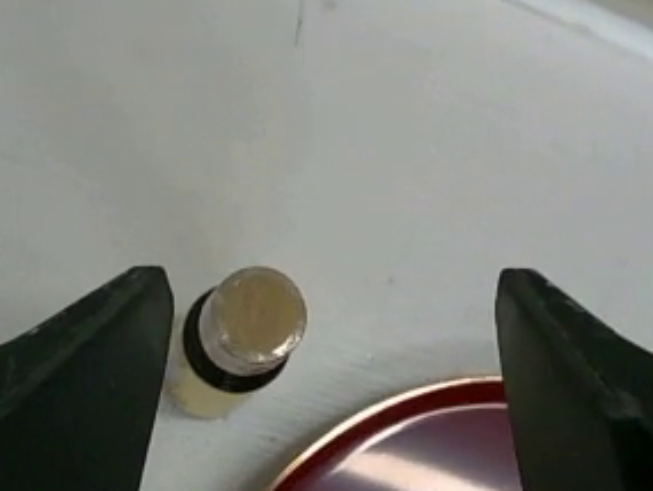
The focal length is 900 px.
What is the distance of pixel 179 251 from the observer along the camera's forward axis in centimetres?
40.8

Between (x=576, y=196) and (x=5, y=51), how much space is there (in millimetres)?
290

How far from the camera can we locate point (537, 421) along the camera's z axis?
0.383 ft

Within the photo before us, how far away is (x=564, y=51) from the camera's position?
1.578ft

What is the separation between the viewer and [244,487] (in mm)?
391

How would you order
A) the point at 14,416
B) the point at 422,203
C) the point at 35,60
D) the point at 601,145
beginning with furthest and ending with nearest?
the point at 601,145, the point at 422,203, the point at 35,60, the point at 14,416

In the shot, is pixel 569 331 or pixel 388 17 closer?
pixel 569 331

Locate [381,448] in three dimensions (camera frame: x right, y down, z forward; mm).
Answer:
(25, 89, 402)

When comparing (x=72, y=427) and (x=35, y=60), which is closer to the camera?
(x=72, y=427)

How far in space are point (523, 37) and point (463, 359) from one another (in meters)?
0.179

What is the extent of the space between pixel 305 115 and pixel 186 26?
7.3 cm

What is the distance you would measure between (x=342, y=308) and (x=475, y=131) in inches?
4.64

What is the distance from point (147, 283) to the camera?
142 millimetres

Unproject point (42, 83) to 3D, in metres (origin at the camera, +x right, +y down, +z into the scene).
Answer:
(-0.131, -0.075, 0.412)

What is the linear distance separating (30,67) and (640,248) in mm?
317

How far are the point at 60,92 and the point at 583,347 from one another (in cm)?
35.4

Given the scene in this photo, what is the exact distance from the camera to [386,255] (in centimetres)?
43.0

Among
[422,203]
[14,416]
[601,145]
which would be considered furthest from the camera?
[601,145]

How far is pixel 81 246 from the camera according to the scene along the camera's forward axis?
1.309 feet

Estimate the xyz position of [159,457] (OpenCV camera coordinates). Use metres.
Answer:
(-0.070, 0.089, 0.386)

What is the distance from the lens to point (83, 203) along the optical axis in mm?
404

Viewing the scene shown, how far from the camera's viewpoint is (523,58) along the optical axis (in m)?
0.474

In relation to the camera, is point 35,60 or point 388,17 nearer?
point 35,60
